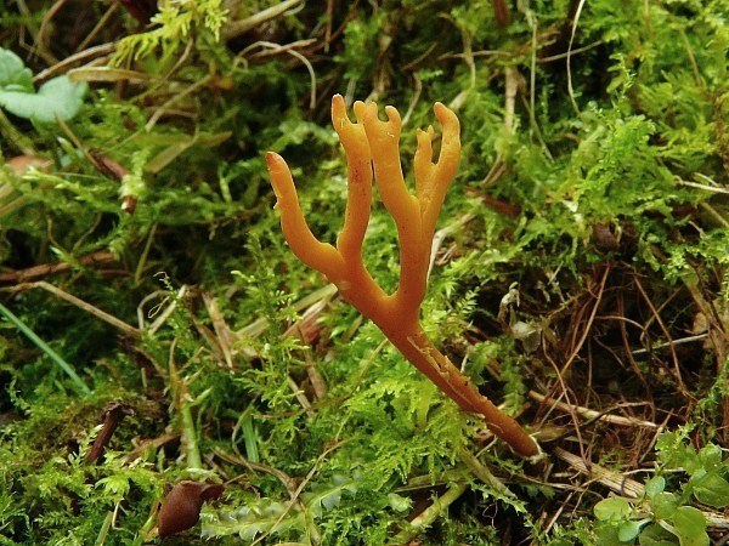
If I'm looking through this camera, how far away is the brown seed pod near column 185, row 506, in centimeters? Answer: around 16.0 centimeters
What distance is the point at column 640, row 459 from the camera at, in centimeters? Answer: around 16.3 centimeters
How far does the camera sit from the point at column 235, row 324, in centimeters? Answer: around 19.6 centimeters
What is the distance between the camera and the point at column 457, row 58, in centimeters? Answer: around 21.0 centimeters
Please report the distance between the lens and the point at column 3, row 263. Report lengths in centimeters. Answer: around 21.0 centimeters
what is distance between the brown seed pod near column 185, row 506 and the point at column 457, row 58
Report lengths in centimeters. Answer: around 10.0 centimeters
